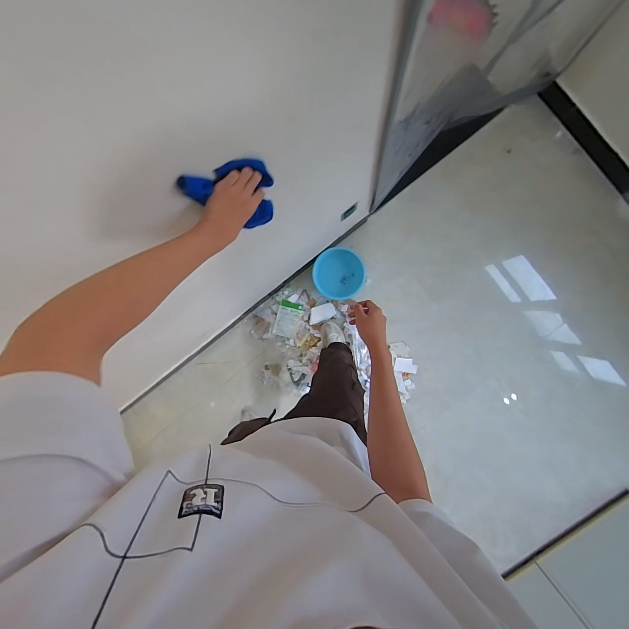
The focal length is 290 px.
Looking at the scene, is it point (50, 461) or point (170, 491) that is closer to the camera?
point (50, 461)

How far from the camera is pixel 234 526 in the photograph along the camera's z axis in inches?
9.47

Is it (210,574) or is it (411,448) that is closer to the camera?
(210,574)

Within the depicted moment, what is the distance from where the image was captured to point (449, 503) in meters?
1.563

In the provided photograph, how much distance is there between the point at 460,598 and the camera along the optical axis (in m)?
0.231

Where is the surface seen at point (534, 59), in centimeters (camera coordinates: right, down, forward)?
(88.6, -102.6, 114.5)

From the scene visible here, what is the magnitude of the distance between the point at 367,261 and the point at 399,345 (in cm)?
45.6

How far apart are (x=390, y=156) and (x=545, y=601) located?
80.09 inches

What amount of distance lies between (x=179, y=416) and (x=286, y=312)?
774 mm

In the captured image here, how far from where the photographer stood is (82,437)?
229 mm

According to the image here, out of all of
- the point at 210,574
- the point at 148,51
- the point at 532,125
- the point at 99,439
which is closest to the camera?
the point at 210,574

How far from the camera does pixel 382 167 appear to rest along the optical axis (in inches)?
44.68

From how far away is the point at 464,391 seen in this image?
5.276ft

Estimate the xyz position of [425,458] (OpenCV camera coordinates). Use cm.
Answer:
(64.9, 83.6, 167.7)

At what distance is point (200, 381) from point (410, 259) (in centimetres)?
122.7

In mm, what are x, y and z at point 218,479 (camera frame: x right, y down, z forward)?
(-94, 164, 293)

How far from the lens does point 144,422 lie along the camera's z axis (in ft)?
4.934

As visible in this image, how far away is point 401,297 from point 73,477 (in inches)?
53.42

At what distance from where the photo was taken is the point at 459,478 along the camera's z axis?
1558 mm

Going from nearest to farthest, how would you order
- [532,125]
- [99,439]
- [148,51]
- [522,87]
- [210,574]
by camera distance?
[210,574] < [99,439] < [148,51] < [522,87] < [532,125]

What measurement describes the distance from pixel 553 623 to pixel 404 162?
2081 millimetres

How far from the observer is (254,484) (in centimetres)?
30.1
